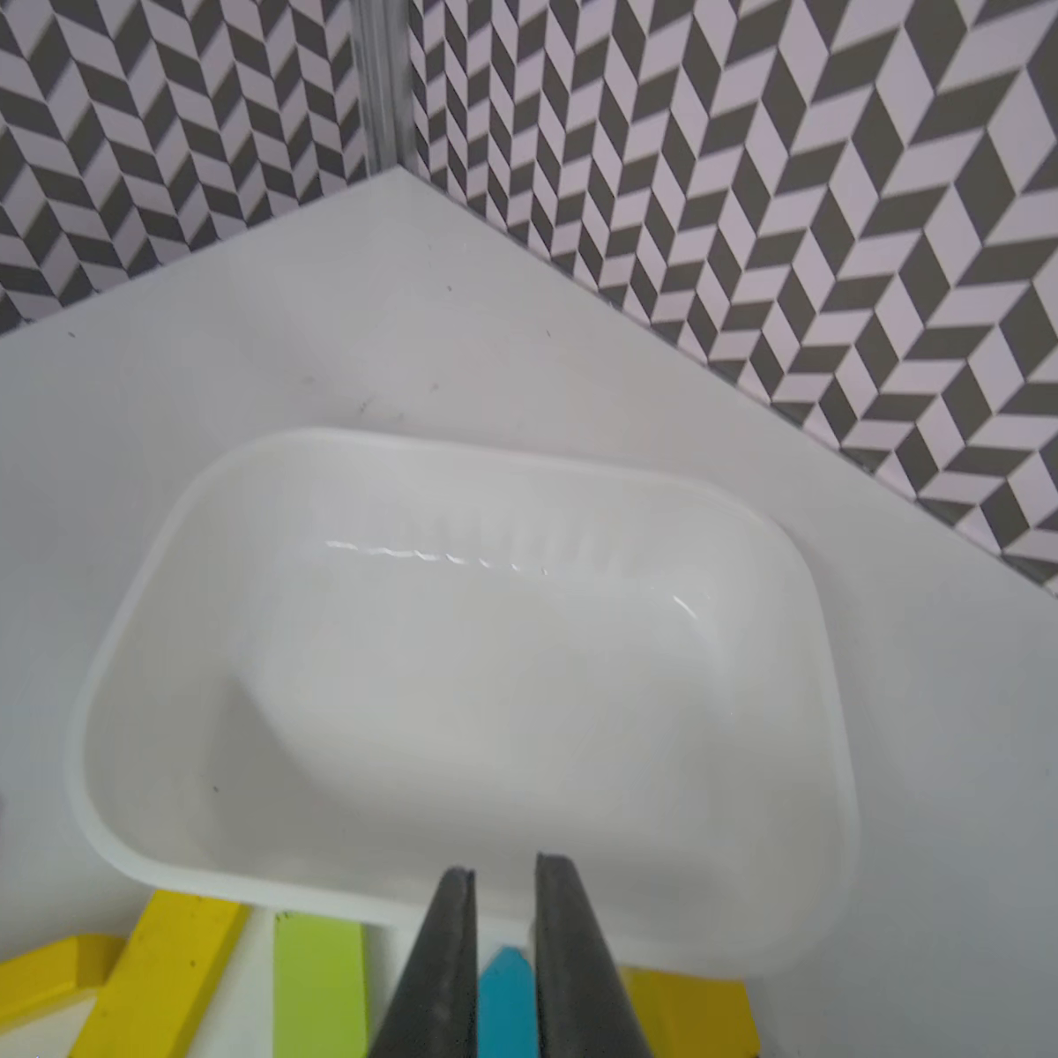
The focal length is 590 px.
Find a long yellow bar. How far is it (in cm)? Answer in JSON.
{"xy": [152, 1004], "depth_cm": 19.6}
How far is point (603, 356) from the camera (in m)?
0.393
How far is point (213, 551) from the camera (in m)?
0.256
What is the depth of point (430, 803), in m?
0.235
